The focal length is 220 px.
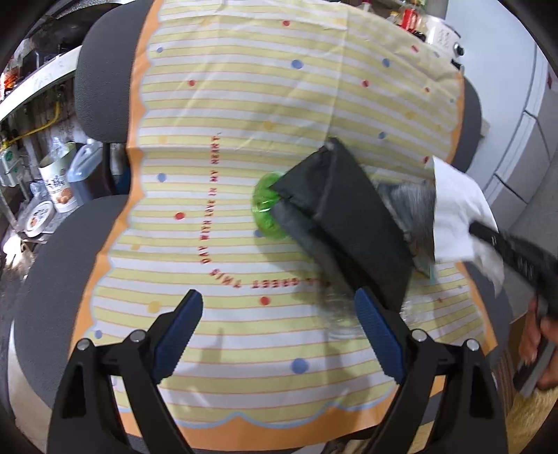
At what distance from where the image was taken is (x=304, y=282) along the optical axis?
22.2cm

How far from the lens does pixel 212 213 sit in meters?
0.288

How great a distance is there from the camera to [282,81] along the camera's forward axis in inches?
8.97

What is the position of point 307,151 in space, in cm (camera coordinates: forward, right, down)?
(29.5, 4.3, -12.3)

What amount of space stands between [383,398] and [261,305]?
15.5 centimetres

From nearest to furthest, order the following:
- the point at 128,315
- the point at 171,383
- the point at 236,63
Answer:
1. the point at 171,383
2. the point at 128,315
3. the point at 236,63

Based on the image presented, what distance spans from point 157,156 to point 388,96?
0.360 meters

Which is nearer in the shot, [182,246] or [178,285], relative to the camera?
[178,285]

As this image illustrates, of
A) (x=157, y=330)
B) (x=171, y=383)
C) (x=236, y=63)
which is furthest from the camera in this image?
(x=236, y=63)

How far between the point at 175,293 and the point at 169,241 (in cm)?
7.6

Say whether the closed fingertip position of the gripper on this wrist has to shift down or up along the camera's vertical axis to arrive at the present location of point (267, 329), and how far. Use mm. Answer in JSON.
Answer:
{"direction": "down", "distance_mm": 50}

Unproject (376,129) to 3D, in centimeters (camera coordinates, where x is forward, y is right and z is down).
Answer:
(27.1, 14.8, -16.0)

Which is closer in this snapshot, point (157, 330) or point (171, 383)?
point (157, 330)

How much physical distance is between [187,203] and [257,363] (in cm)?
24.0

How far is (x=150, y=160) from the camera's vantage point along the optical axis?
27.5 centimetres

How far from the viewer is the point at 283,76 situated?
0.735ft

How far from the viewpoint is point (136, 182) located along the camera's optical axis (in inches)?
11.29

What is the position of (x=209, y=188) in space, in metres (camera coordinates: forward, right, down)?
(0.316, -0.107, -0.073)

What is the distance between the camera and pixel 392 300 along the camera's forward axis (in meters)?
0.156

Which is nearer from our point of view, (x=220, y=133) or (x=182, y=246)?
(x=182, y=246)

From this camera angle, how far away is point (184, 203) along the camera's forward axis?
29.5 centimetres

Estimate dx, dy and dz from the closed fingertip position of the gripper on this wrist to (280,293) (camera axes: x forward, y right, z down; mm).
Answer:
(79, 3, 23)

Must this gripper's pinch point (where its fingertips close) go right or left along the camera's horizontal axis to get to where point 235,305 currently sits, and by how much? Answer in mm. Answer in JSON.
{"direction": "left", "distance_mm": 41}

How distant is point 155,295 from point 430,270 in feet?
1.195

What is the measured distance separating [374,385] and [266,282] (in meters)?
0.153

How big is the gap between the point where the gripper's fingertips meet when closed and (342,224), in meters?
0.060

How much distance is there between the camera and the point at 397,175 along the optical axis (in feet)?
1.136
